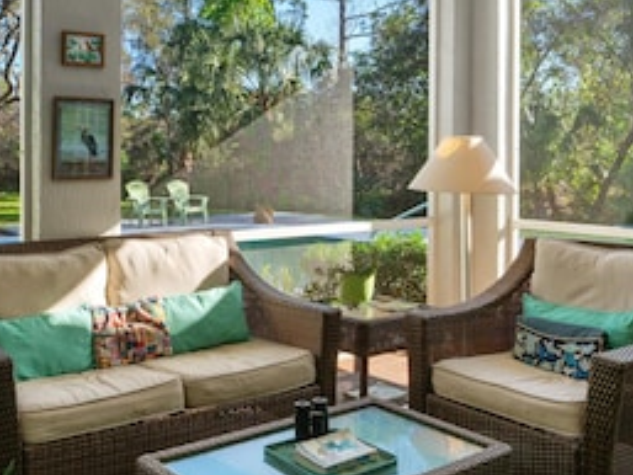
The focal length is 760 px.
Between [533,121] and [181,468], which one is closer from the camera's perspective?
[181,468]

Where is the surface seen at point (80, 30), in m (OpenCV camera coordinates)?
(-1.10, -0.96, 3.35)

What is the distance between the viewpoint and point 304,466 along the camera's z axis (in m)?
2.07

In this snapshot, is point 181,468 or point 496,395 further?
point 496,395

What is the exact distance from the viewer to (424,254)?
5299 millimetres

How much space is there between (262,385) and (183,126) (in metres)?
1.61

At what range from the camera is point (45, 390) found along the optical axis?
2.60 m

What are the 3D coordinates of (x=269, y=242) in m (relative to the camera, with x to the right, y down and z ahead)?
(-0.29, 0.02, 4.49)

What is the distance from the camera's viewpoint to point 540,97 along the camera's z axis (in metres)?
5.12

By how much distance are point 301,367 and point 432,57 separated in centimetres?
286

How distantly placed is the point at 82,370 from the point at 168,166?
1.42 m

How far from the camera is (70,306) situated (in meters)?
3.03

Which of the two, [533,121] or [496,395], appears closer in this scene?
[496,395]

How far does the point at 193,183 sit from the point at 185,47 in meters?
0.73

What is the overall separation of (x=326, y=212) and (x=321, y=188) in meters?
0.16

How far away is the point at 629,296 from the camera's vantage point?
3.24 meters

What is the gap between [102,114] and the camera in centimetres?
349

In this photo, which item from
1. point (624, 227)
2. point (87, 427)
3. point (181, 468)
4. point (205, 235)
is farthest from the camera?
point (624, 227)

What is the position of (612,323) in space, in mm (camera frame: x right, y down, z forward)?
(1078, 311, 3098)

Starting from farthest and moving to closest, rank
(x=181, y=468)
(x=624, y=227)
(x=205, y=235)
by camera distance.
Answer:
(x=624, y=227), (x=205, y=235), (x=181, y=468)

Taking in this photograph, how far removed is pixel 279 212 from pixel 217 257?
99 cm

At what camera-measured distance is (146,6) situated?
377 centimetres

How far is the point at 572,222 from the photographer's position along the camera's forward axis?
5092 mm
